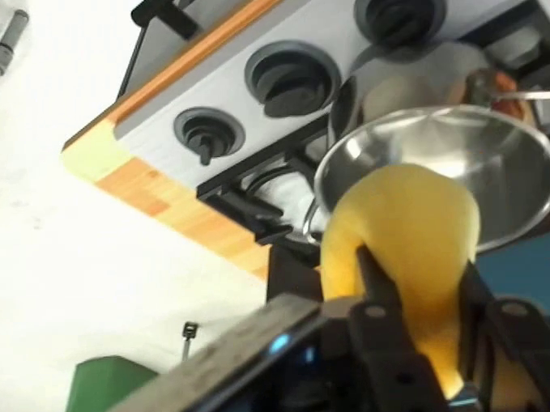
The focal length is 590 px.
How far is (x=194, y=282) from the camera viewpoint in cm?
190.3

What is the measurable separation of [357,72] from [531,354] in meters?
0.248

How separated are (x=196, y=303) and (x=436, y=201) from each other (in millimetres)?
1904

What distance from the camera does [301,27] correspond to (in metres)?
0.339

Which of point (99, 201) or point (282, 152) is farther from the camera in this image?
point (99, 201)

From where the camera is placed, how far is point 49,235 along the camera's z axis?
5.818 feet

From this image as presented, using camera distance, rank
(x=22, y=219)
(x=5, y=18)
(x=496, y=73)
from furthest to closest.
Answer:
1. (x=22, y=219)
2. (x=5, y=18)
3. (x=496, y=73)

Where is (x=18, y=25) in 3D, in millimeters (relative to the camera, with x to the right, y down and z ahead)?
(-471, -333, 1156)

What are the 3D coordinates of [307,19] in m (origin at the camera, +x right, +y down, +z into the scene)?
(0.018, -0.104, 0.333)

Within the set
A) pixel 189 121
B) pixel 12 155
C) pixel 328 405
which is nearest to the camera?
pixel 328 405

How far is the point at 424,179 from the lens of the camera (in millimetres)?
165

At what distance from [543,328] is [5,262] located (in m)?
2.032

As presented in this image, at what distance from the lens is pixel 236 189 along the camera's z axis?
45.7 cm

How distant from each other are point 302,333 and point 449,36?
25.6 centimetres

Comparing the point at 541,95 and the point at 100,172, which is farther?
the point at 100,172

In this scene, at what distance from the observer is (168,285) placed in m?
1.928

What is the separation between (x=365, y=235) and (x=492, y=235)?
0.217m

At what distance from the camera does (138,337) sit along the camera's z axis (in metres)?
2.303

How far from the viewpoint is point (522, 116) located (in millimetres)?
286

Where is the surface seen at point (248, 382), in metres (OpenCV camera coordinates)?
(-0.005, 0.031, 0.103)

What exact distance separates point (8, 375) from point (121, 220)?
1684 millimetres

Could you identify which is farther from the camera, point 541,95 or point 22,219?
point 22,219

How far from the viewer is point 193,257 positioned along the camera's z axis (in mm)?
1793
